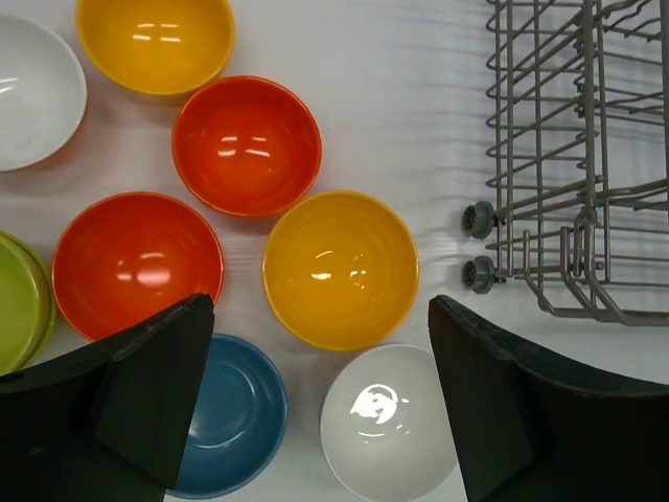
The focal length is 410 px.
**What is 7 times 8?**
It's 56

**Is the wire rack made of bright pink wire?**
No, the rack's wire is grey.

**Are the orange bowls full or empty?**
Empty

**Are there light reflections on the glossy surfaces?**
Yes, bright reflections show inside several of the bowls.

**Which sits further from the lens, the point at (328, 35) or the point at (575, 387)?**
The point at (328, 35).

